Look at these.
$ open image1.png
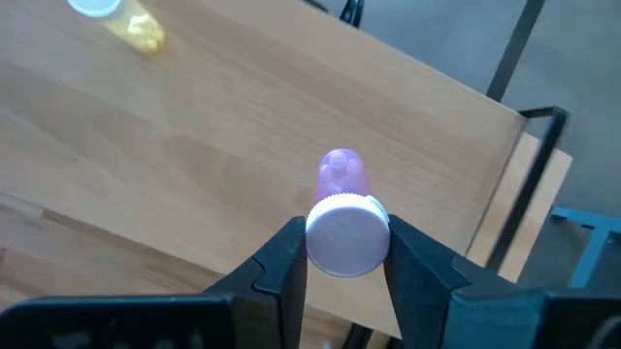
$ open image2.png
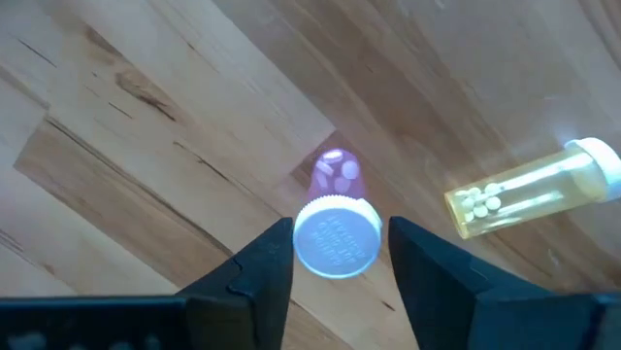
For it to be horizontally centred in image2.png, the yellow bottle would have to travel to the left.
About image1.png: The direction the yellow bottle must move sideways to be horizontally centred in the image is right.
